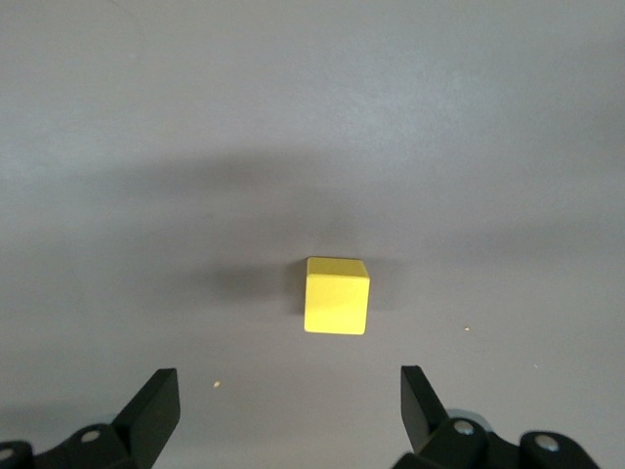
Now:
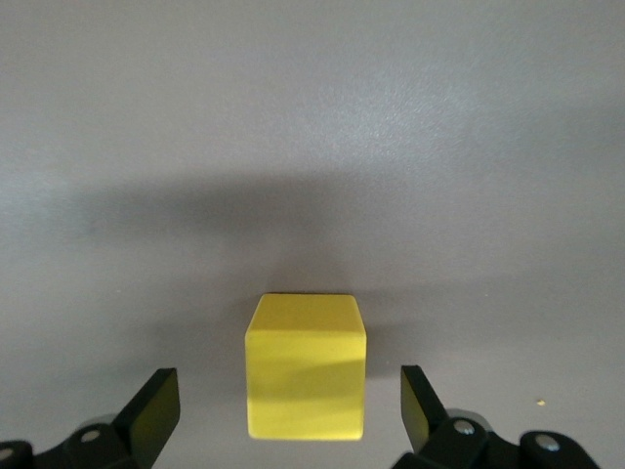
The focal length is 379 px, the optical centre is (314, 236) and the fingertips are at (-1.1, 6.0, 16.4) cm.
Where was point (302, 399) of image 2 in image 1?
[333, 311]
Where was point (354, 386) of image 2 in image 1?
[363, 304]
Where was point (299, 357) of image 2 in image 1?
[334, 288]
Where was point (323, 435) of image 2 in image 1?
[343, 331]
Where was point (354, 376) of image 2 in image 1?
[364, 298]
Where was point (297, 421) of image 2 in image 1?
[330, 322]
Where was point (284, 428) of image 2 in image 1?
[322, 326]
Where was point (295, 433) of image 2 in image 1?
[328, 329]
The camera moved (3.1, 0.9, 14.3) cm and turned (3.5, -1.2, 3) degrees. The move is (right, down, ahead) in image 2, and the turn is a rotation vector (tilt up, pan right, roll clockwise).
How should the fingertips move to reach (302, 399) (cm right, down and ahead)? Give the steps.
Same point in image 1: (333, 311)
Lens distortion: small
With the camera's turn undone = (333, 311) rotated by (-3.5, 1.2, -3) degrees = (346, 334)
Shift in y = 334 − 399 = -65 px
Pixels from centre = 334 − 236 = 98 px
Depth = (focal length × move down − pixels from centre × move ahead) ÷ shift = (379 × 0.9 − 98 × 14.3) ÷ (-65) = (341.1 − 1401.4) ÷ (-65) = -1060.3 ÷ (-65) = 16.3 cm
Right of the camera = (x − centre x) × depth ÷ focal length = (302 − 314) × 16.3 ÷ 379 = -0.5 cm
Down from the camera = (y − centre y) × depth ÷ focal length = (399 − 236) × 16.3 ÷ 379 = 7.0 cm
From the fingertips = (right, down, depth) − fingertips = (-0.5, 7.0, 16.3) − (-1.1, 6.0, 16.4) = (0.6, 1.0, -0.1) cm
Would the fingertips close on that exact spot? maybe
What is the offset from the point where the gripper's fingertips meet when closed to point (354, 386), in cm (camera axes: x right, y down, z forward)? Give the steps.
Same point in image 1: (363, 304)
Lens distortion: small
With the camera's turn undone = (363, 304) rotated by (-3.5, 1.2, -3) degrees = (376, 326)
Shift in y = 326 − 386 = -60 px
Pixels from centre = 326 − 236 = 90 px
Depth = (focal length × move down − pixels from centre × move ahead) ÷ shift = (379 × 0.9 − 90 × 14.3) ÷ (-60) = (341.1 − 1287) ÷ (-60) = -945.9 ÷ (-60) = 15.8 cm
Right of the camera = (x − centre x) × depth ÷ focal length = (354 − 314) × 15.8 ÷ 379 = 1.7 cm
Down from the camera = (y − centre y) × depth ÷ focal length = (386 − 236) × 15.8 ÷ 379 = 6.3 cm
From the fingertips = (right, down, depth) − fingertips = (1.7, 6.3, 15.8) − (-1.1, 6.0, 16.4) = (2.8, 0.3, -0.6) cm
Would the fingertips close on that exact spot? maybe
